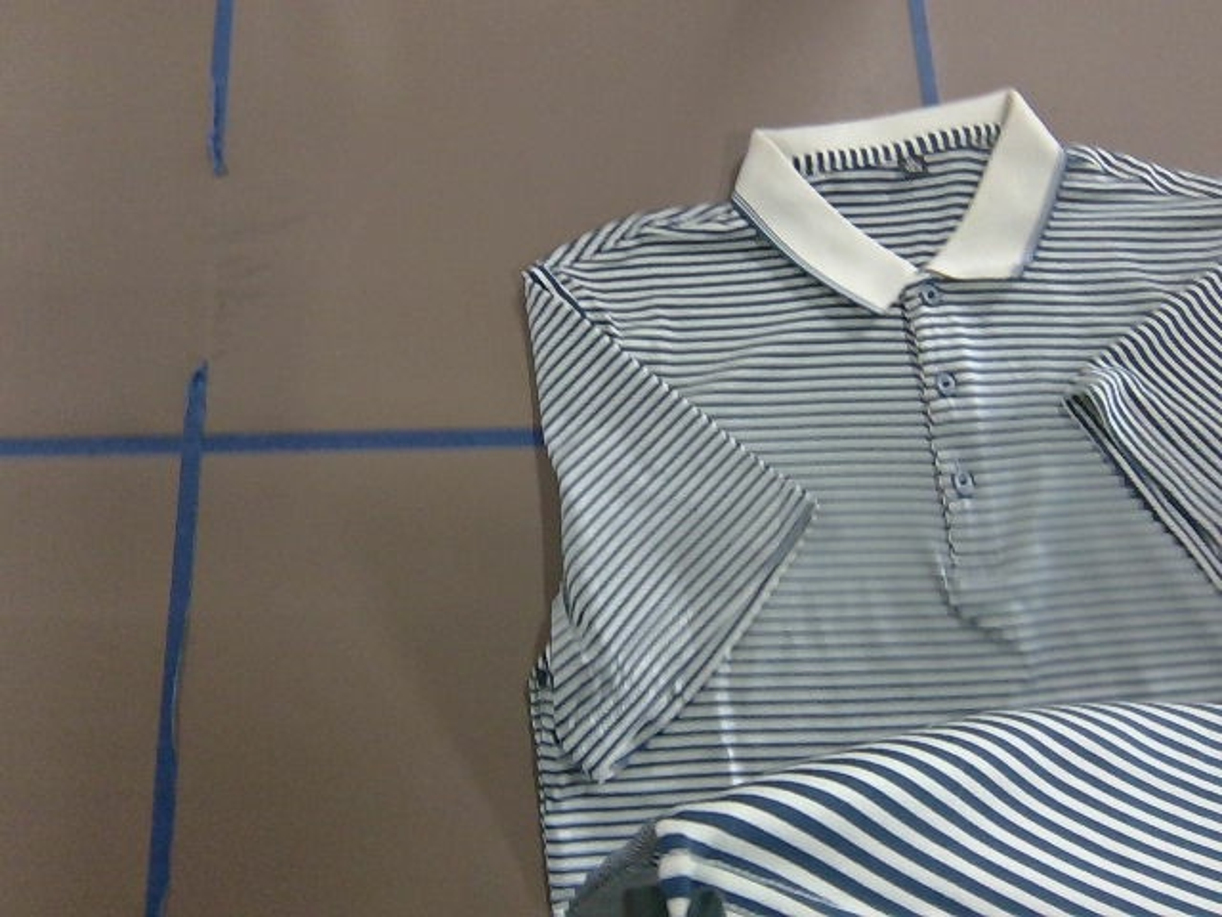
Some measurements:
1. What is the maximum extent of the collar? Round it.
18 cm
2. Depth to the sleeve at pixel (680, 530), please. Round it.
44 cm
